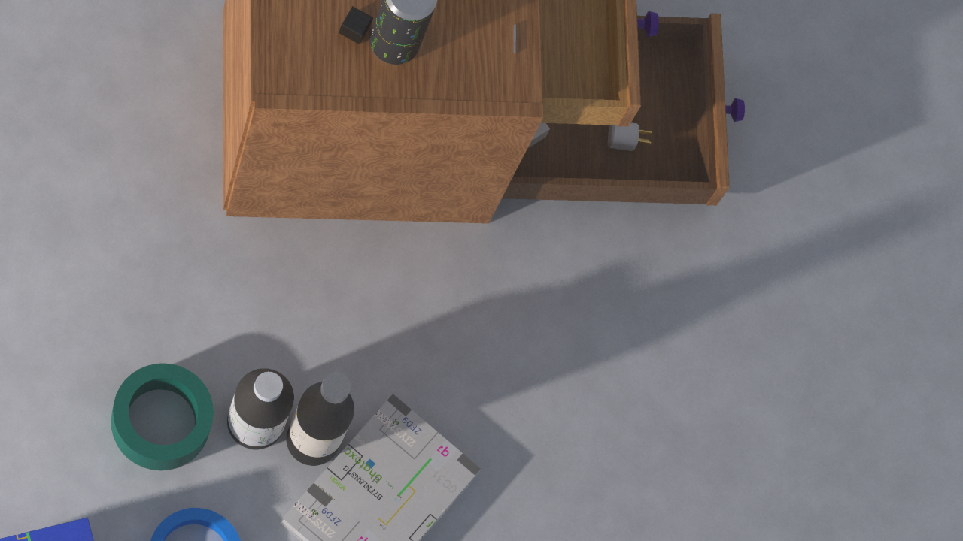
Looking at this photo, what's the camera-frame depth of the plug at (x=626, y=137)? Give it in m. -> Approximately 3.67 m.
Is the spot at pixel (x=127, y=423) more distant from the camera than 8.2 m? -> no
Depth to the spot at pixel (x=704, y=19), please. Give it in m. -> Its depth is about 3.70 m.
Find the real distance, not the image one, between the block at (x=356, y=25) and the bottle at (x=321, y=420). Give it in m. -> Close to 0.43 m.
